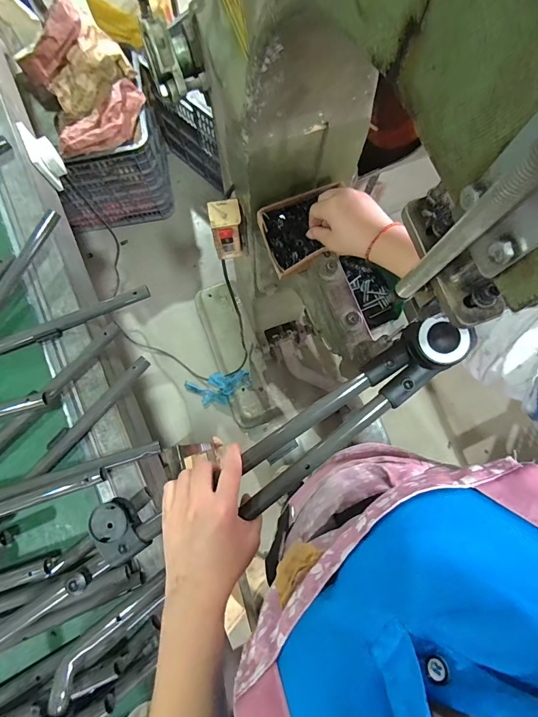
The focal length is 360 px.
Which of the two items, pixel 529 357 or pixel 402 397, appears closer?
pixel 529 357

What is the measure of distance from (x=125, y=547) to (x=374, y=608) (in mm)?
257

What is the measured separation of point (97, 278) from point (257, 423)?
0.892m

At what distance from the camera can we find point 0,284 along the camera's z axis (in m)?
0.531

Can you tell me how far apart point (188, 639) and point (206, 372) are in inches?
44.27

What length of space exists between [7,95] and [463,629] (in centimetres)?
97.9

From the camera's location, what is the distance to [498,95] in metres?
0.140

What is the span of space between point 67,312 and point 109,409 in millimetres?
163

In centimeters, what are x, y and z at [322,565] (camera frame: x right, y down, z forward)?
(3.8, 14.8, 26.0)

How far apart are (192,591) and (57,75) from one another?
4.789ft

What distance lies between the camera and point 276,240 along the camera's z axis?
507 millimetres

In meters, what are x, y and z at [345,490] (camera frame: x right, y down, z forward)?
(0.091, 0.156, 0.432)

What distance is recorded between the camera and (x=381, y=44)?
0.608 feet

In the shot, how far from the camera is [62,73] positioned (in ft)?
3.672

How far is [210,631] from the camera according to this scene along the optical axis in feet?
0.997

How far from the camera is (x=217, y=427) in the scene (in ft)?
4.430

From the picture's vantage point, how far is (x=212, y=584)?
31.2 cm

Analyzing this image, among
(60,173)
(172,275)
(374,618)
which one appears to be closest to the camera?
(374,618)

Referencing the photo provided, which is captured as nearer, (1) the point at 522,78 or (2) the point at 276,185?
(1) the point at 522,78

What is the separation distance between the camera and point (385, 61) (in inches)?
7.47

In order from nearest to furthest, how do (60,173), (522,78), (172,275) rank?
(522,78), (60,173), (172,275)

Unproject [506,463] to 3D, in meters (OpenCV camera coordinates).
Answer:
(0.159, 0.071, 0.244)

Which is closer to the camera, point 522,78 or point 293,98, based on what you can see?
point 522,78
